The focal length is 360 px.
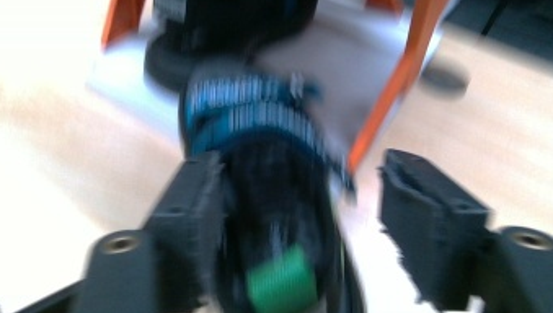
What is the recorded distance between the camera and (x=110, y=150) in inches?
10.05

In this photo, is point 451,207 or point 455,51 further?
point 455,51

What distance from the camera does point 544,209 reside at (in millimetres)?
251

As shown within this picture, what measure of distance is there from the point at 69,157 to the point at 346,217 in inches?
7.81

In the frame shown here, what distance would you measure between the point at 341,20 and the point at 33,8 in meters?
0.320

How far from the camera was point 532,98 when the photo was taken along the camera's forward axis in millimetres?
326

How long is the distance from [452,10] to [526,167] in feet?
5.684

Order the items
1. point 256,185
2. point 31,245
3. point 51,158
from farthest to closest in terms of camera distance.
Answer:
point 51,158
point 31,245
point 256,185

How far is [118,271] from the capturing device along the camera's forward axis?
0.188ft

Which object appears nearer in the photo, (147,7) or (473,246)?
(473,246)

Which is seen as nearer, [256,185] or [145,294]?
[145,294]

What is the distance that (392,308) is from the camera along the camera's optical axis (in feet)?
0.661

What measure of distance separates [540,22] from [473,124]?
1.890 meters

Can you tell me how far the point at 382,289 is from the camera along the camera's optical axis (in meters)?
0.208

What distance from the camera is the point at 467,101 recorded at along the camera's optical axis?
317 mm

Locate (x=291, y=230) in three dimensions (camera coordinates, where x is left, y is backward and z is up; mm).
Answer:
(-5, -119, -25)

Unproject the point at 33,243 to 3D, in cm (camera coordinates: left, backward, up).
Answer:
(14.5, -20.9, -5.2)

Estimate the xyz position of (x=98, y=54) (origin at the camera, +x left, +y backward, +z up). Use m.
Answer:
(0.163, -0.321, 0.094)

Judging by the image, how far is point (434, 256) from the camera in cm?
7.5

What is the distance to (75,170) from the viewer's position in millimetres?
243

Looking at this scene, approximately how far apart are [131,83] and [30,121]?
8.0 centimetres

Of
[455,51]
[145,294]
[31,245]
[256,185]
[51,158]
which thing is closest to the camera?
[145,294]

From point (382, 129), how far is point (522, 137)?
0.121 meters
